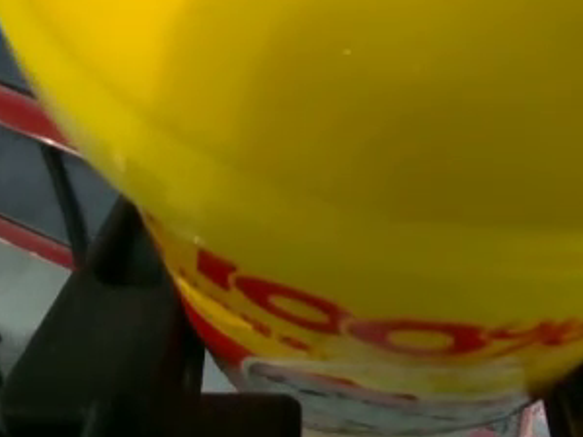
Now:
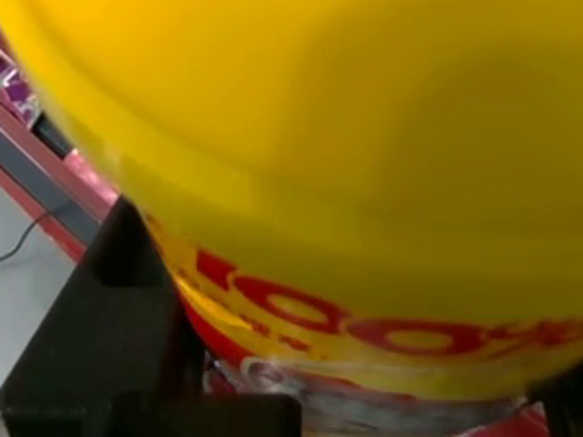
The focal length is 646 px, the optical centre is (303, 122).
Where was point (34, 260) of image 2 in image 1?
out of view
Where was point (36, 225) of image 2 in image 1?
out of view
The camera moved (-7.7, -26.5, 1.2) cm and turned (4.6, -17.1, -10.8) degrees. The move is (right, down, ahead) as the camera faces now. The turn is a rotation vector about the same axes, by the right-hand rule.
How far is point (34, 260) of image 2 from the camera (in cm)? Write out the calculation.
In image 1: out of view, so can't triangulate
Depth ≈ 123.0 cm
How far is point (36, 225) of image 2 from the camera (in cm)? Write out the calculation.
In image 1: out of view, so can't triangulate
Depth ≈ 125.3 cm
